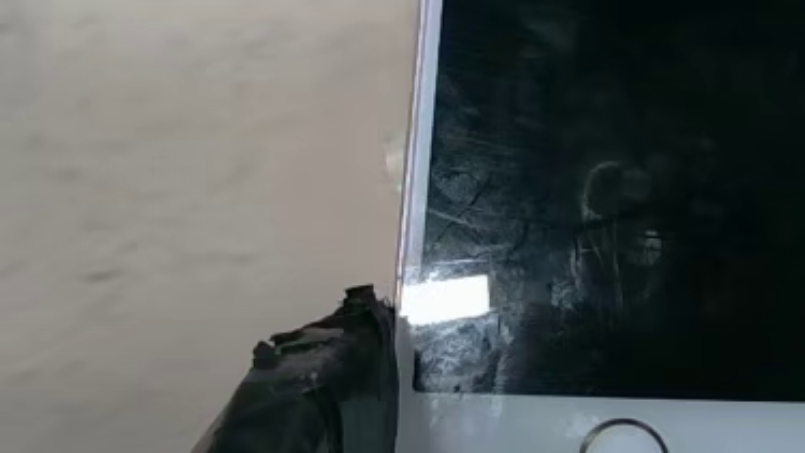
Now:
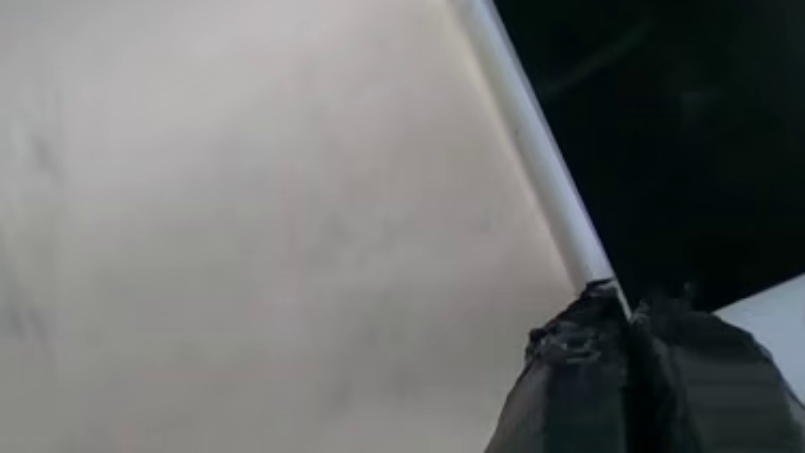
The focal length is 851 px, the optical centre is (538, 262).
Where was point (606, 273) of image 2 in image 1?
moved
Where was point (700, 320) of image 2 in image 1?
on the gripper
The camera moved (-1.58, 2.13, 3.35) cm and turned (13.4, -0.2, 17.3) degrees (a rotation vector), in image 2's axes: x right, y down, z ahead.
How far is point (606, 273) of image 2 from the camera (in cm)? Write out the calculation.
Match in image 1: it moved, so can't triangulate
Depth by eye ≈ 11.0 cm
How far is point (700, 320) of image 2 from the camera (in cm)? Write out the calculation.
Match in image 1: it moves with the camera, so can't triangulate
Depth by eye ≈ 8.8 cm
